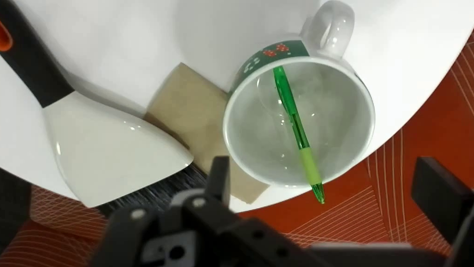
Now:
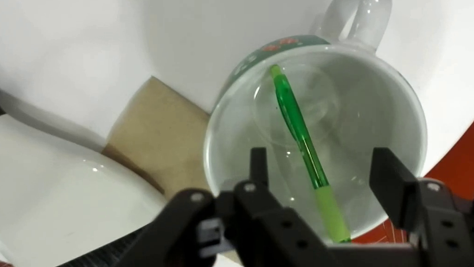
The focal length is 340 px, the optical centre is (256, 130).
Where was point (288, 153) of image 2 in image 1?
[282, 121]
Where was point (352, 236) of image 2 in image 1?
[323, 181]
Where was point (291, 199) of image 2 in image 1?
[282, 156]
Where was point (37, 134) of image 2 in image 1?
[98, 106]
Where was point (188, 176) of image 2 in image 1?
[208, 137]
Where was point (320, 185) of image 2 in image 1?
[303, 147]
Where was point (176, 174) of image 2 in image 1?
[198, 135]
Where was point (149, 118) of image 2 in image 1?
[178, 94]
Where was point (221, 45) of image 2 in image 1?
[233, 40]
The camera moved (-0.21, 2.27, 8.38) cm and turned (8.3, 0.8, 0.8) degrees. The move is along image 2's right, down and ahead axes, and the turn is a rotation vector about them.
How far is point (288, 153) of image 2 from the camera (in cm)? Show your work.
Match in image 1: (282, 121)
Lens distortion: small
With the camera's turn undone = (282, 121) rotated by (-8.3, -0.8, -0.8) degrees = (278, 170)
Parallax in y = 170 − 153 = 17 px
Pixels from centre = 170 − 130 = 40 px
Depth = (focal length × move down − pixels from centre × move ahead) / parallax = (340 × 2.27 − 40 × 8.38) / 17 = (771.8 − 335.2) / 17 = 436.6 / 17 = 25.7 cm
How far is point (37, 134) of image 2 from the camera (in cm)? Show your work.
Match in image 1: (98, 106)
Lens distortion: small
With the camera's turn undone = (98, 106) rotated by (-8.3, -0.8, -0.8) degrees = (92, 158)
Parallax in x = 92 − 37 = 55 px
Pixels from centre = 92 − 256 = -164 px
Depth = (focal length × move right − pixels from centre × move ahead) / parallax = (340 × (-0.21) − (-164) × 8.38) / 55 = (-71.4 − (-1374.32)) / 55 = 1302.92 / 55 = 23.7 cm
